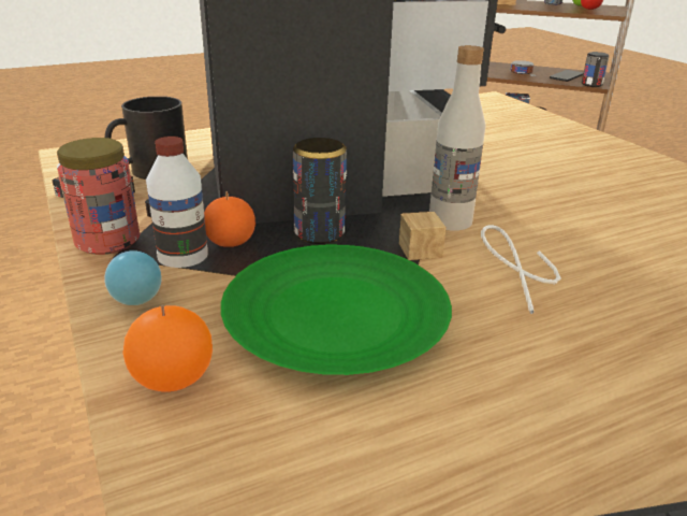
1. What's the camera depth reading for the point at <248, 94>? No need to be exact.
~75 cm.
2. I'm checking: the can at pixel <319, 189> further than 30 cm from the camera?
Yep.
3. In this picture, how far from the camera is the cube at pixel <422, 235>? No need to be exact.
~74 cm.
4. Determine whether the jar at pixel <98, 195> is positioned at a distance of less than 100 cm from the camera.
Yep.
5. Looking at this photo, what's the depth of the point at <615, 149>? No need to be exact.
~113 cm.
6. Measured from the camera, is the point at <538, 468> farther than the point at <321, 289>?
Nope.
